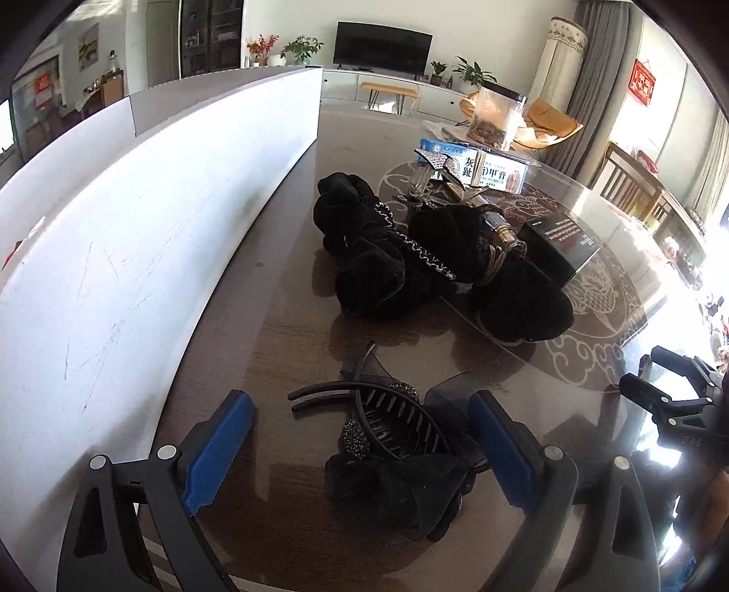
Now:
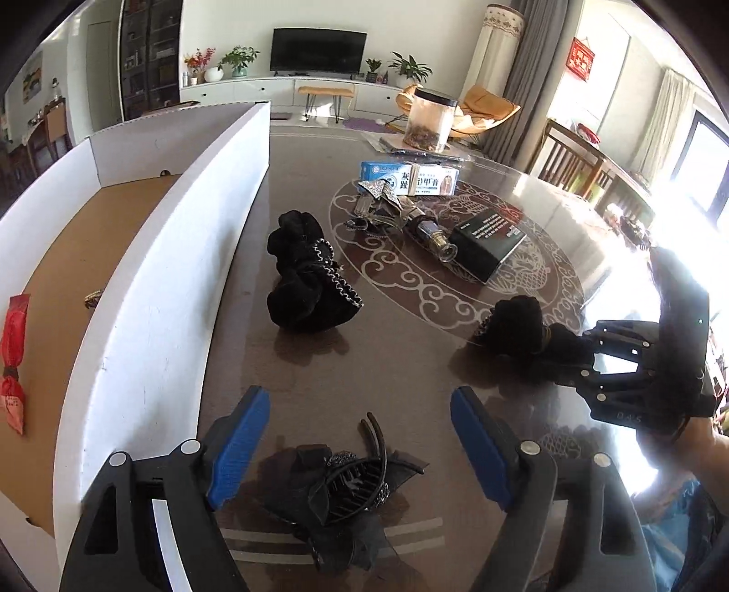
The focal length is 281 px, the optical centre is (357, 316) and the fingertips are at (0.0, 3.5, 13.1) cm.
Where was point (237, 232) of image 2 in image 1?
[264, 195]
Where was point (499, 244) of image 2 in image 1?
[571, 252]
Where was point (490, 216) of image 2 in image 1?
[562, 219]
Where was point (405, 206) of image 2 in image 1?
[467, 192]
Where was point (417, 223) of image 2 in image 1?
[480, 213]
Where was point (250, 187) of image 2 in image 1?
[290, 154]
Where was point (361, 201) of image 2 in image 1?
[417, 173]
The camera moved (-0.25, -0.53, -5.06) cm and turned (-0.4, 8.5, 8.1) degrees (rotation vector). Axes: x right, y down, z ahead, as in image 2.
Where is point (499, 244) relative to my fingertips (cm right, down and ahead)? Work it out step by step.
Match in image 1: (571, 252)
Lens distortion: too large to triangulate
Depth ≈ 24.9 cm
Right of the camera ≈ 14.2 cm
Down from the camera ≈ -7.2 cm
Offset = (right, down, depth) - fingertips = (14.2, -7.2, 24.9) - (0.0, 3.5, 13.1) = (14.2, -10.7, 11.8) cm
Between the fingers? no
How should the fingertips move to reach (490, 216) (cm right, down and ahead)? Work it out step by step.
Match in image 1: (562, 219)
Lens distortion: too large to triangulate
Depth ≈ 28.3 cm
Right of the camera ≈ 15.3 cm
Down from the camera ≈ -11.5 cm
Offset = (right, down, depth) - fingertips = (15.3, -11.5, 28.3) - (0.0, 3.5, 13.1) = (15.3, -15.0, 15.2) cm
Between the fingers? no
